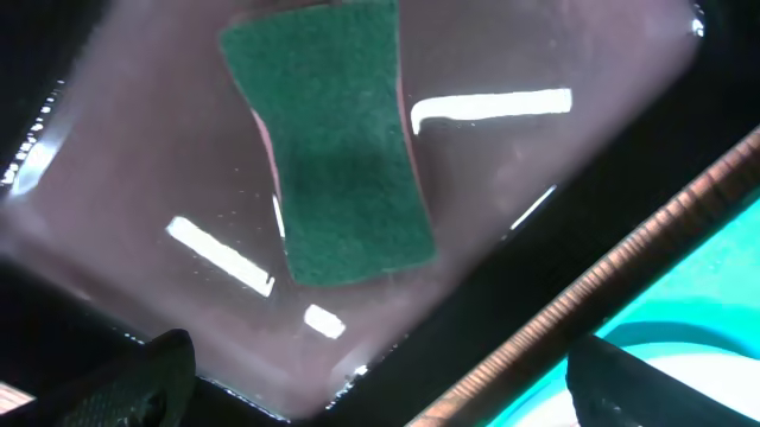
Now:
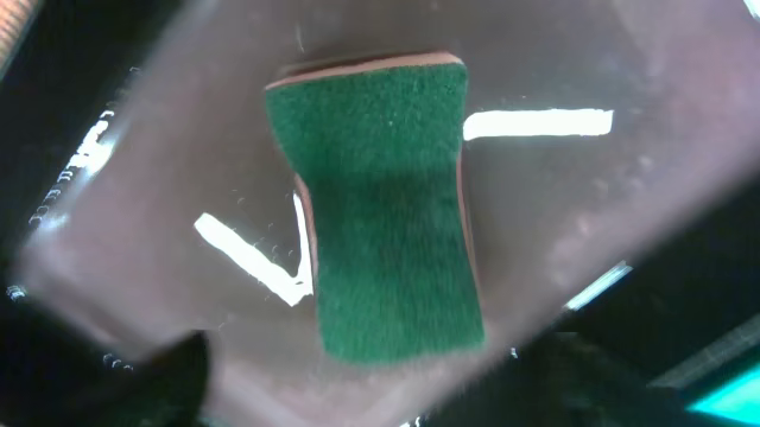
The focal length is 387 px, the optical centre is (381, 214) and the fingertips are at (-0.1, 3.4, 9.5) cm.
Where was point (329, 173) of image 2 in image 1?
[283, 105]
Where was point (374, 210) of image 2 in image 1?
[327, 138]
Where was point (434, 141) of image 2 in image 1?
[373, 69]
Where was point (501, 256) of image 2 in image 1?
[451, 192]
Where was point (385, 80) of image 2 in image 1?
[325, 13]
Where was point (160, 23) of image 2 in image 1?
out of view
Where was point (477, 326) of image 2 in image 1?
[429, 242]
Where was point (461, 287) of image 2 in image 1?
[410, 205]
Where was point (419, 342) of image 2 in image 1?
[378, 257]
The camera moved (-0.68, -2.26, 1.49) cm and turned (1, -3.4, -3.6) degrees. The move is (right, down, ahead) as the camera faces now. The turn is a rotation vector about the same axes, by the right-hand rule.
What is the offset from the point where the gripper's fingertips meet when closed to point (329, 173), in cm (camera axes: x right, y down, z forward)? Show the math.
Match in image 1: (283, 105)
Lens distortion: small
With the camera's turn undone = (283, 105) rotated by (-1, 3.4, 3.6) degrees = (314, 108)
Shift in y = 108 - 173 = -65 px
Pixels from centre = 108 - 214 = -106 px
Depth = (focal length * move down - pixels from centre * move ahead) / shift = (387 * (-2.26) - (-106) * 1.49) / (-65) = (-874.62 - (-157.94)) / (-65) = -716.68 / (-65) = 11.0 cm
Right of the camera = (x - centre x) * depth / focal length = (329 - 381) * 11.0 / 387 = -1.5 cm
Down from the camera = (y - centre y) * depth / focal length = (173 - 214) * 11.0 / 387 = -1.2 cm
From the fingertips = (right, down, depth) - fingertips = (-1.5, -1.2, 11.0) - (-0.1, 3.4, 9.5) = (-1.4, -4.6, 1.5) cm
If I closed now, would that point be between the fingertips? no
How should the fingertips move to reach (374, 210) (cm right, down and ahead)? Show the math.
Match in image 1: (327, 138)
Lens distortion: small
With the camera's turn undone = (327, 138) rotated by (-1, 3.4, 3.6) degrees = (355, 143)
Shift in y = 143 - 210 = -67 px
Pixels from centre = 143 - 214 = -71 px
Depth = (focal length * move down - pixels from centre * move ahead) / shift = (387 * (-2.26) - (-71) * 1.49) / (-67) = (-874.62 - (-105.79)) / (-67) = -768.83 / (-67) = 11.5 cm
Right of the camera = (x - centre x) * depth / focal length = (374 - 381) * 11.5 / 387 = -0.2 cm
Down from the camera = (y - centre y) * depth / focal length = (210 - 214) * 11.5 / 387 = -0.1 cm
From the fingertips = (right, down, depth) - fingertips = (-0.2, -0.1, 11.5) - (-0.1, 3.4, 9.5) = (-0.1, -3.5, 2.0) cm
If I closed now, would that point be between the fingertips? no
